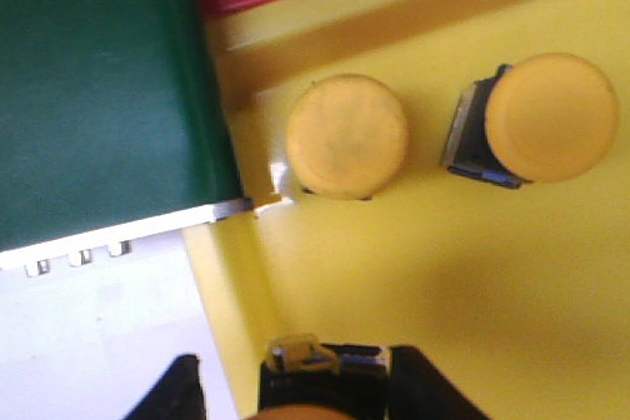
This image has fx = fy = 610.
From the image, the width of the yellow-capped button at pixel (x=551, y=120) is estimated at 3.8 cm.
Comparing the yellow plastic tray at pixel (x=546, y=295) with the yellow-capped button at pixel (x=551, y=120), the nearer to the camera is the yellow-capped button.
